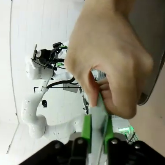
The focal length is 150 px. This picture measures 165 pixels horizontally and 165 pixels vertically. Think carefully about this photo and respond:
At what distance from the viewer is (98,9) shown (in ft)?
0.527

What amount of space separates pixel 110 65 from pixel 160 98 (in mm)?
441

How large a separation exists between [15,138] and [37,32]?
2.357 meters

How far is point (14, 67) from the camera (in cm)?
310.3

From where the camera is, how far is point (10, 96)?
331.9 cm

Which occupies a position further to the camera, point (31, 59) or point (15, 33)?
point (15, 33)

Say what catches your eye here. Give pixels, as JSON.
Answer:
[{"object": "pale board", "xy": [97, 108]}]

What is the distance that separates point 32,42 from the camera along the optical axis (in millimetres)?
2959

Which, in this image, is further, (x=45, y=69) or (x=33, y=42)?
(x=33, y=42)

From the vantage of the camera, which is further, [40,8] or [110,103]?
[40,8]

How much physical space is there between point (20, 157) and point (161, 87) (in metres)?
2.973

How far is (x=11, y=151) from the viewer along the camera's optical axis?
8.841ft

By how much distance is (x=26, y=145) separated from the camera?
9.618 ft

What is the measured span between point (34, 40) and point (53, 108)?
155.4 centimetres

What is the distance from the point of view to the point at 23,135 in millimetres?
3214

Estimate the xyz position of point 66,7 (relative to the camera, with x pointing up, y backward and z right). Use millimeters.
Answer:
(1484, -2788, -338)

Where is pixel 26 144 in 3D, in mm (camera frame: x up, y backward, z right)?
(-1325, -2960, -1238)

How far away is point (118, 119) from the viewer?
3.449 ft
